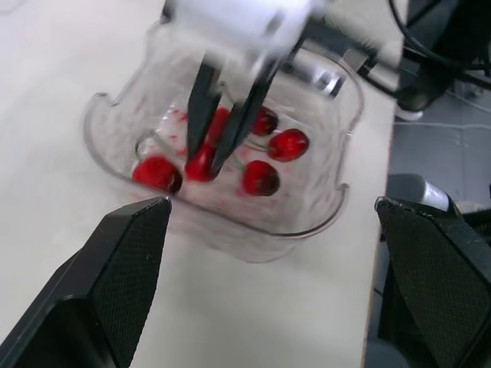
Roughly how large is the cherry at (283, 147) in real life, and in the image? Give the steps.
Real span ≈ 3.4 cm
Endpoints: (269, 155), (306, 137)
Span in pixels = √((306 − 269)² + (155 − 137)²) = 41 px
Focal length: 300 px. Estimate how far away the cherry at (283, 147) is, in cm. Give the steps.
Distance from the camera = focal length × real span / span in pixels = 300 × 3.4 / 41 = 24.9 cm
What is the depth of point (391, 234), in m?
0.09
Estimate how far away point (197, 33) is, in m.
0.11
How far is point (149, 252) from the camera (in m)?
0.08
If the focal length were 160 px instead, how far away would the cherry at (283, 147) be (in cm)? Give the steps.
Distance from the camera = focal length × real span / span in pixels = 160 × 3.4 / 41 = 13.3 cm
